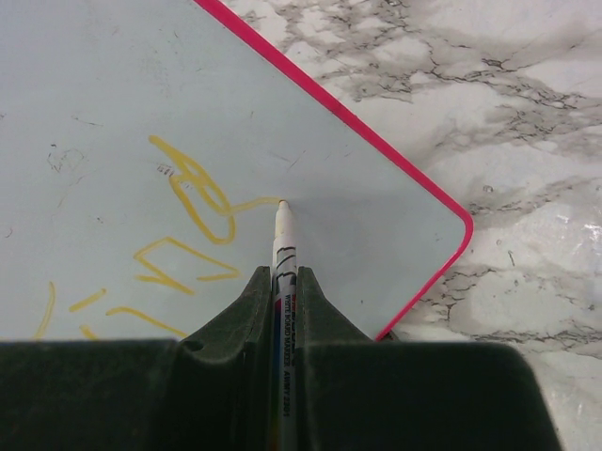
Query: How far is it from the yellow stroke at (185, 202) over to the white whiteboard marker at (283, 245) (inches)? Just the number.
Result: 2.2
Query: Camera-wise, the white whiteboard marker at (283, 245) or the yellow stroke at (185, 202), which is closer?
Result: white whiteboard marker
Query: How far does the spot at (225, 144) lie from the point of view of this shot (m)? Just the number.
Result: 0.159
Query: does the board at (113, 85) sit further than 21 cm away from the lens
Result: No
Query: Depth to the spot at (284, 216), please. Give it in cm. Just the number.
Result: 17.0
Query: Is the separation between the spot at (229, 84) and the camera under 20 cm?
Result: Yes
